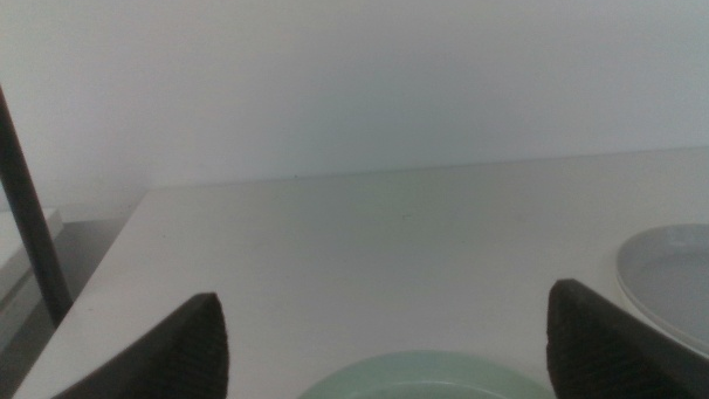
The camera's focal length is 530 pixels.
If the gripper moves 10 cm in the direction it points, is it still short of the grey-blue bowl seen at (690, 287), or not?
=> yes
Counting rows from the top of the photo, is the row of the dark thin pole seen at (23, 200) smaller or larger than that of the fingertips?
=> smaller
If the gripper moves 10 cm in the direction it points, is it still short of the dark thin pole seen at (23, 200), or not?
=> yes
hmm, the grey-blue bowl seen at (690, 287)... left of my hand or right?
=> right
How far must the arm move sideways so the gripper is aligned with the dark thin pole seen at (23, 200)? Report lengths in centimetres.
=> left by 25.5
